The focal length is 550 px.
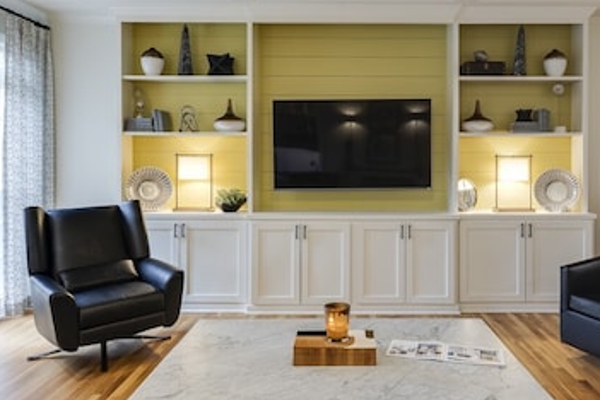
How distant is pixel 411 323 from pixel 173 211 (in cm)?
278

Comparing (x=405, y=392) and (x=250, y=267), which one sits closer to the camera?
(x=405, y=392)

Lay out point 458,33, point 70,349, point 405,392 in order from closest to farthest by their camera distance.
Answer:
1. point 405,392
2. point 70,349
3. point 458,33

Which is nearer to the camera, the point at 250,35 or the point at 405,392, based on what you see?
the point at 405,392

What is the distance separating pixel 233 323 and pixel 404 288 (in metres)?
1.95

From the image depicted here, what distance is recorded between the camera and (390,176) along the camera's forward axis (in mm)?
4793

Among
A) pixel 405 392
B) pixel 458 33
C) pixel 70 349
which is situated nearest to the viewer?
pixel 405 392

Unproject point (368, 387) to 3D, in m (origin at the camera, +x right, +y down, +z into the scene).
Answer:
(0.28, 0.74, 2.20)

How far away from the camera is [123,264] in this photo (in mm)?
4243

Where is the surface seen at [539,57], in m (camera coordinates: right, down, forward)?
(2.22, -1.32, 4.82)

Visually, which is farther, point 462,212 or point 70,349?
point 462,212

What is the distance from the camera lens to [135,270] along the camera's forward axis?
4.25m

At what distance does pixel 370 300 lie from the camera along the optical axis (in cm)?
465

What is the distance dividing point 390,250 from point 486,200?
107cm

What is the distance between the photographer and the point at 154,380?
7.75 ft

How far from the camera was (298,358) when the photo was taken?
2458mm

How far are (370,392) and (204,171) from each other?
337 centimetres

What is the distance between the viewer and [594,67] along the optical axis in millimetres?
4770

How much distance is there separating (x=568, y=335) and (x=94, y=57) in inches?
180

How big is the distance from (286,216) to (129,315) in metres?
1.51

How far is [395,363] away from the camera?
8.01 feet

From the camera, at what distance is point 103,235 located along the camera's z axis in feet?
13.9

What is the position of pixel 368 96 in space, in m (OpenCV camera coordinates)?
(0.64, -0.95, 4.94)
